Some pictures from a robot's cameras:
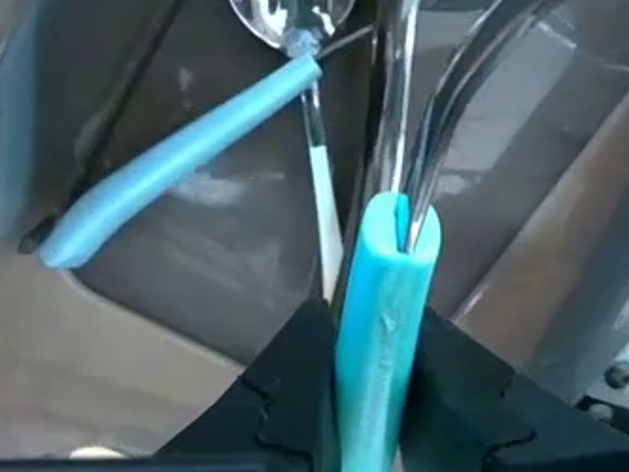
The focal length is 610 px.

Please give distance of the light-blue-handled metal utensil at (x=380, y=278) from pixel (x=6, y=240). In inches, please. About 5.6 in.
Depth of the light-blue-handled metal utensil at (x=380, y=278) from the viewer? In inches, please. About 3.0 in.
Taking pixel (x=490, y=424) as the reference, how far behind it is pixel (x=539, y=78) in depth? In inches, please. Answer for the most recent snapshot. About 4.3 in.
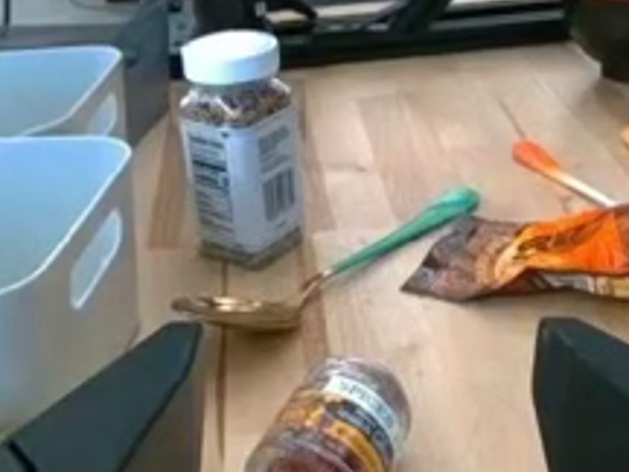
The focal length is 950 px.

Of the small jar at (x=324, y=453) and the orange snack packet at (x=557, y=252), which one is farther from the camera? The orange snack packet.
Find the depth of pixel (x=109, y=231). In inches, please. About 14.9 in.
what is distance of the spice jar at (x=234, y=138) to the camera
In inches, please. About 16.8 in.
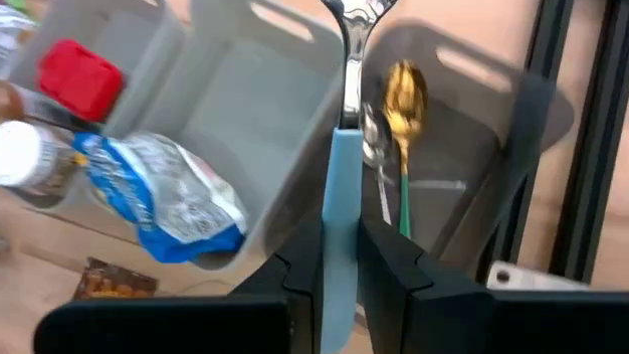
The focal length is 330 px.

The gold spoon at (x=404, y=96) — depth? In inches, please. About 10.7 in.
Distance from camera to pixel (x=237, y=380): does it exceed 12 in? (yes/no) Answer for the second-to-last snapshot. Yes.
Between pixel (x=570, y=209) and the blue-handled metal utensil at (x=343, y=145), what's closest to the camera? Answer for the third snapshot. The blue-handled metal utensil at (x=343, y=145).
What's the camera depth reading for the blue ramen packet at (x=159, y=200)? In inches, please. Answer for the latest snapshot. About 7.9 in.
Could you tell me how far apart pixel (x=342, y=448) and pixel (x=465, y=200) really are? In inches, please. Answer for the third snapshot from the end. About 4.5 in.
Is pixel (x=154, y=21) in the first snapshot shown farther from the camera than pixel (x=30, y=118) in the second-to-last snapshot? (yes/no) No.
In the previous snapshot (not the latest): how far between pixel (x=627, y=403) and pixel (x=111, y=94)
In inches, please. About 17.7 in.
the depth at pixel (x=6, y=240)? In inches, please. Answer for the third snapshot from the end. About 7.0 in.
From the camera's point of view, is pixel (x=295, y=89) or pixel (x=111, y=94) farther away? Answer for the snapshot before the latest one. Pixel (x=295, y=89).
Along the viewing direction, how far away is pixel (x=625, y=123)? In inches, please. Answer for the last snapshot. About 10.5 in.
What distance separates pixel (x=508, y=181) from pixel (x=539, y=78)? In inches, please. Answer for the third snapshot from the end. About 1.2 in.
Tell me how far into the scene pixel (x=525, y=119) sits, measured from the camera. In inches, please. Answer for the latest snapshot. About 10.8 in.
